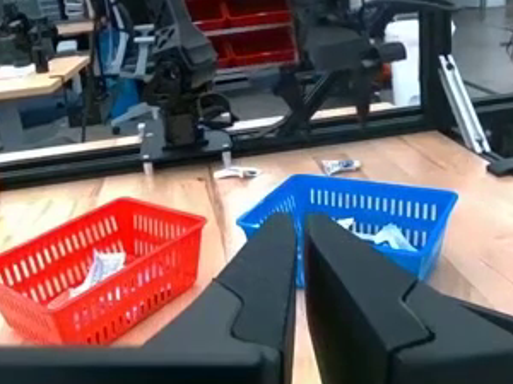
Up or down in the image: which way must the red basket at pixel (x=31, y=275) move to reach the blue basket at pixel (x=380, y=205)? up
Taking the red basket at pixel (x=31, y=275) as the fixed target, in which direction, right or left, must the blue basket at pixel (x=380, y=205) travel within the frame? left
